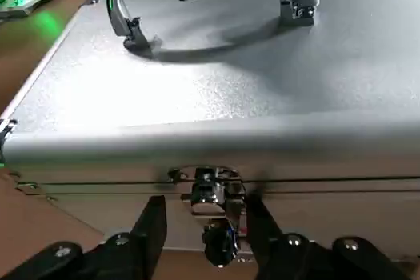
Prompt: Euclidean distance, fingertips → the latch at (211, 201)? No need to be exact. Use a full sentence.
Response: From the fingertips, the distance to the latch at (211, 201) comes to 3 cm.

